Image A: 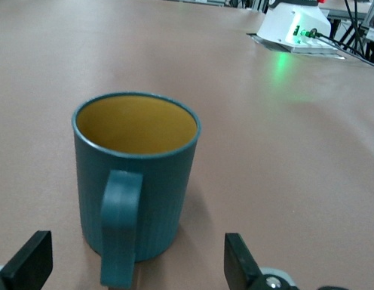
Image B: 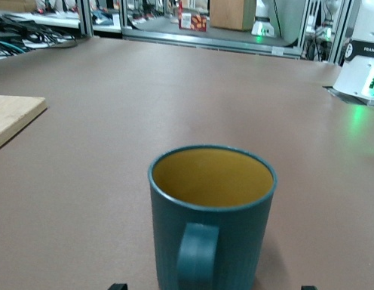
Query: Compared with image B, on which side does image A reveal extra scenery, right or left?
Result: right
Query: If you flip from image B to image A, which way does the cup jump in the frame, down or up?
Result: up
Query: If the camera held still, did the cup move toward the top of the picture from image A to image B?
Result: no
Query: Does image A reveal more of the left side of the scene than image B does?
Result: no
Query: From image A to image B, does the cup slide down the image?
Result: yes
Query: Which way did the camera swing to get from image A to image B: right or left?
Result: left
